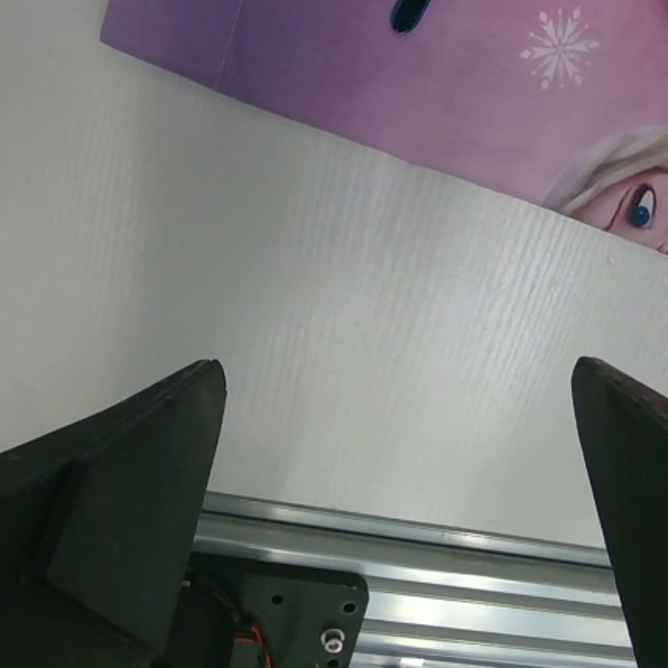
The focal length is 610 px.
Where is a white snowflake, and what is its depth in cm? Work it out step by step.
Pixel: (562, 49)
Edge pixels: (520, 55), (597, 43)
Apparent size = √((597 − 520)² + (55 − 43)²) = 78 px
Real size ≈ 3.5 cm
Distance from the camera = focal length × real size ÷ apparent size = 610 × 3.5 ÷ 78 = 27.4 cm
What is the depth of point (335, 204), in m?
0.277
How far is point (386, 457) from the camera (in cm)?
32.0
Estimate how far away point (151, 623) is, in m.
0.107
